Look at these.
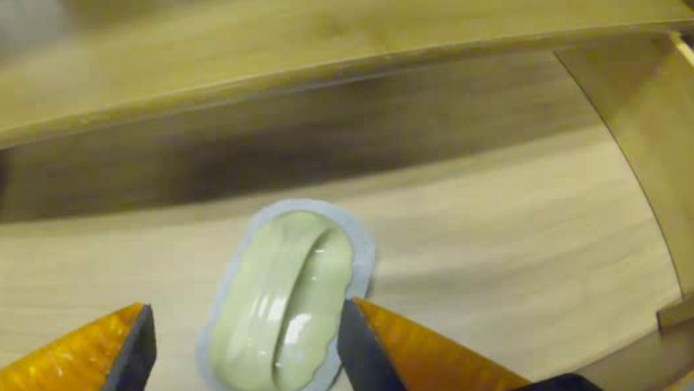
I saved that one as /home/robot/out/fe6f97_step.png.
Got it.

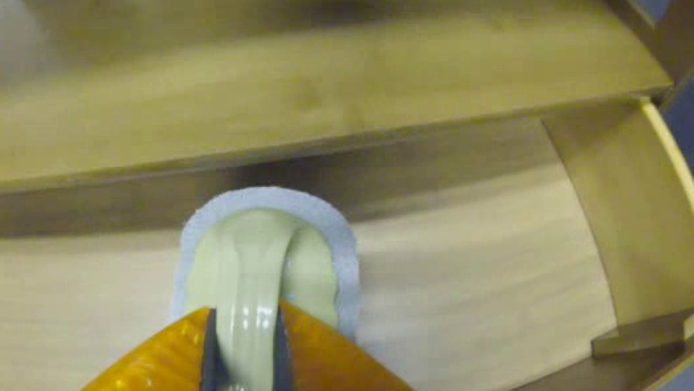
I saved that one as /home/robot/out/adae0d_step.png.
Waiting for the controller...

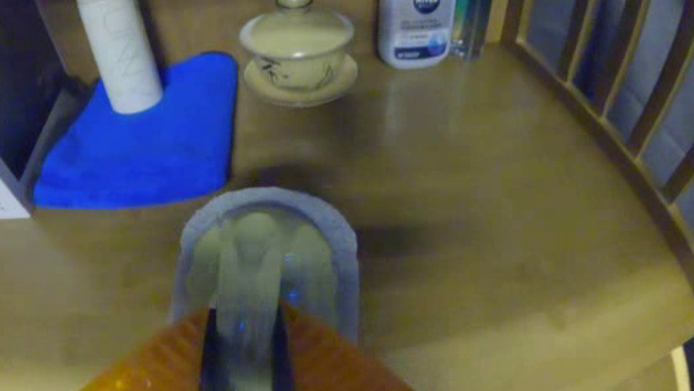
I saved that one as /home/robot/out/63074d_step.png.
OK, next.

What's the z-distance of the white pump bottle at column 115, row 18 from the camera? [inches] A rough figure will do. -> 9 inches
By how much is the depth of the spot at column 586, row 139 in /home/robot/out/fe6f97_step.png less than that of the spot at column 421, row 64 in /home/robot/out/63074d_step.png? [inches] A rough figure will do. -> 3 inches
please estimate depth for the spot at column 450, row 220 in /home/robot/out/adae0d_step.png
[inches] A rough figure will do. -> 11 inches
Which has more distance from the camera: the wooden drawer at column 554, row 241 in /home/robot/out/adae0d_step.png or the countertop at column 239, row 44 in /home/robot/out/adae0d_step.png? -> the wooden drawer
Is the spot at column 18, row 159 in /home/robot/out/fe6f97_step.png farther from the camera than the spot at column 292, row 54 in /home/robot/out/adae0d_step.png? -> yes
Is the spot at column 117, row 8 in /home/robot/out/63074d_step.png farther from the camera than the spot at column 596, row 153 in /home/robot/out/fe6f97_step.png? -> no
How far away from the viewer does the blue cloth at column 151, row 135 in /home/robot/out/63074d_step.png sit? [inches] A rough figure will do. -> 10 inches
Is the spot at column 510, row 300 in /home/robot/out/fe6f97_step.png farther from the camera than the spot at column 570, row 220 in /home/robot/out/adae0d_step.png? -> no
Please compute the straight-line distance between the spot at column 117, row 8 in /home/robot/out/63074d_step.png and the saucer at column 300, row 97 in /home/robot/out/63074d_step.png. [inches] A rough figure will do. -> 6 inches
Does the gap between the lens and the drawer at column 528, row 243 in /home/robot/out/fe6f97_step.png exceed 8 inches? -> yes
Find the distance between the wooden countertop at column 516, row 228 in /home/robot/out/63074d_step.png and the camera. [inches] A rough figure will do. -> 10 inches
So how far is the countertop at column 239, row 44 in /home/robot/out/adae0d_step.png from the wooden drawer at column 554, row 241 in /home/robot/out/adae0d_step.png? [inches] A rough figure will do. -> 10 inches
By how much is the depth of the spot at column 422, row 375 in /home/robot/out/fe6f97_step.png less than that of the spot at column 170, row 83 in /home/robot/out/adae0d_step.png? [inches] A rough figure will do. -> 3 inches
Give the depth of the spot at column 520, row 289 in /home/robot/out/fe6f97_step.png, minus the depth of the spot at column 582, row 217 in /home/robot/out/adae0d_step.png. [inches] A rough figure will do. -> -3 inches
